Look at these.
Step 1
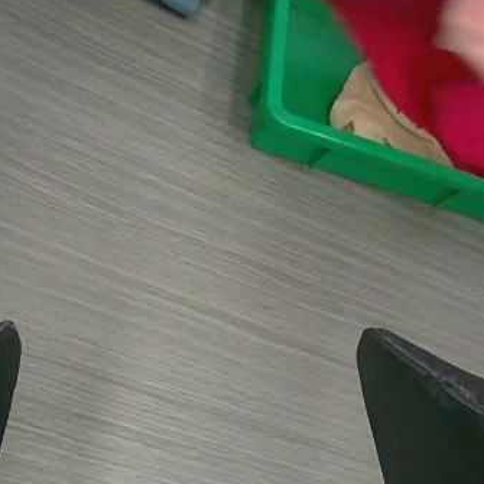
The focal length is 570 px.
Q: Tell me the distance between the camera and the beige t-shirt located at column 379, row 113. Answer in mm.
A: 488 millimeters
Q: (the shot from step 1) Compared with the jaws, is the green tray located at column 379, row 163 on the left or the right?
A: right
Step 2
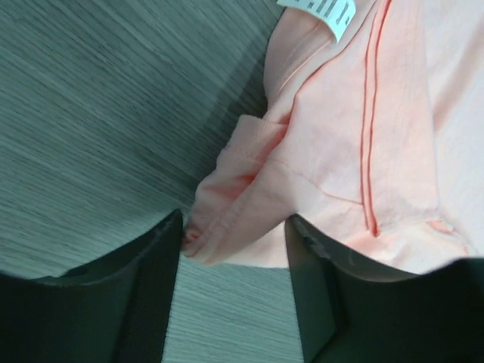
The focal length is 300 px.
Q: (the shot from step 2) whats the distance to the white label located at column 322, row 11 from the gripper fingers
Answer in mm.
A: 105 millimeters
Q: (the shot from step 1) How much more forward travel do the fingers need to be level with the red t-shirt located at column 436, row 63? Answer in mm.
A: 292 millimeters
